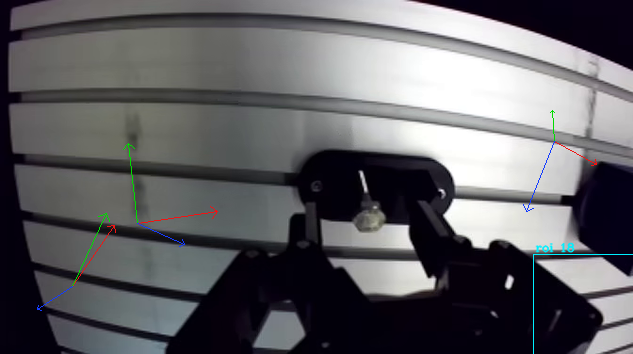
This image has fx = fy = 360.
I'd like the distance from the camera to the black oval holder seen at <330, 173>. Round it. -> 22 centimeters.
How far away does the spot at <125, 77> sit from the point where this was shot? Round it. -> 21 centimeters.
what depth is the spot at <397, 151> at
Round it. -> 23 centimeters.
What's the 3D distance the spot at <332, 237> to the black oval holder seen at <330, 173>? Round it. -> 5 centimeters.
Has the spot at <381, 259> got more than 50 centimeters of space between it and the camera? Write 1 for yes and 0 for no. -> 0
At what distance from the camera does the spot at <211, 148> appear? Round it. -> 23 centimeters.
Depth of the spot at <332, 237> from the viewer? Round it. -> 25 centimeters.
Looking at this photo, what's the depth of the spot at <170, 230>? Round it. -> 24 centimeters.
